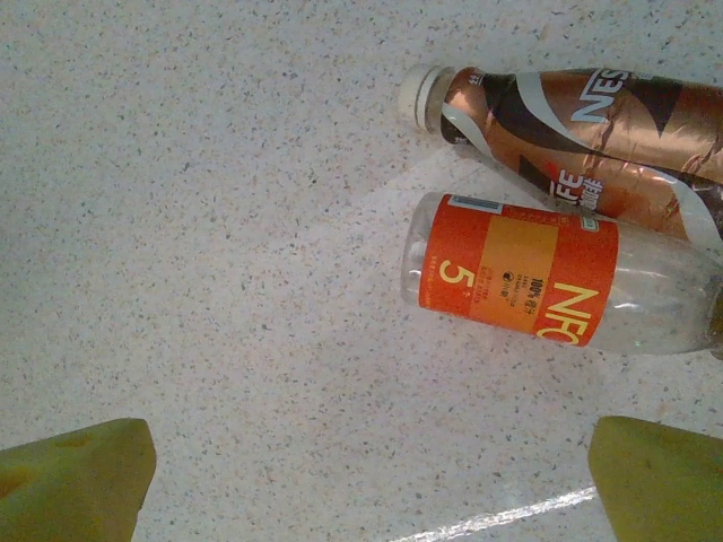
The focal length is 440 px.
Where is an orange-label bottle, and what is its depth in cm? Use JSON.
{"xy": [508, 265], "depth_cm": 18.4}
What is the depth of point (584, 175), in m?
0.181
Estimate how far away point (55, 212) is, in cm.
36.5
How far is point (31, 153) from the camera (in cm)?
37.2
